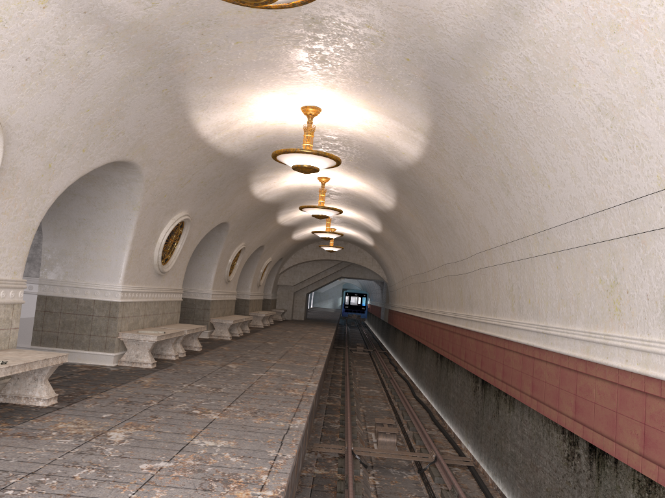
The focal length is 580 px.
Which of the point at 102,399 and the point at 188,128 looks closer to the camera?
the point at 102,399

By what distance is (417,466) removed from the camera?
28.6ft

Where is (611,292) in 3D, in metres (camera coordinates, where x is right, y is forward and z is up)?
(2.23, 4.60, -0.34)

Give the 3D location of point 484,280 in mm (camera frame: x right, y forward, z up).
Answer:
(2302, 8744, -478)

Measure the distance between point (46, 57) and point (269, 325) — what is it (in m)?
18.1

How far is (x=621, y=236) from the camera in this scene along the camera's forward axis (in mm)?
4337

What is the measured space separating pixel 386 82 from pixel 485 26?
2.28 meters

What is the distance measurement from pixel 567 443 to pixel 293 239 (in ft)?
59.4

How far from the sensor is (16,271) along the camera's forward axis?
5997 mm

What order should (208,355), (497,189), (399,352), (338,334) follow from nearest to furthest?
(497,189) < (208,355) < (399,352) < (338,334)

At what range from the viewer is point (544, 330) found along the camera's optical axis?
6.08 metres

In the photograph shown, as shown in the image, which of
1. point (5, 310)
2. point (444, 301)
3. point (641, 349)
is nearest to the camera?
point (641, 349)

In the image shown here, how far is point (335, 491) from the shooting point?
6992 millimetres

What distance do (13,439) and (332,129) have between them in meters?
6.33

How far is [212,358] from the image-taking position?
34.9 ft

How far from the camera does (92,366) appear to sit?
8562 millimetres

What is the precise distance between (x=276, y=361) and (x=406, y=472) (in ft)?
11.7

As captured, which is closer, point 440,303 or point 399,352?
point 440,303

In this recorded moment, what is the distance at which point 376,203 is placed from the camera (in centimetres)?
1434

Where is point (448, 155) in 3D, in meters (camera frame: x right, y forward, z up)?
(1.53, 7.59, 1.23)

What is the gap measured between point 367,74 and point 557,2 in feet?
10.5

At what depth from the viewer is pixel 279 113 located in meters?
8.49

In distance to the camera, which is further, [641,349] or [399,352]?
[399,352]
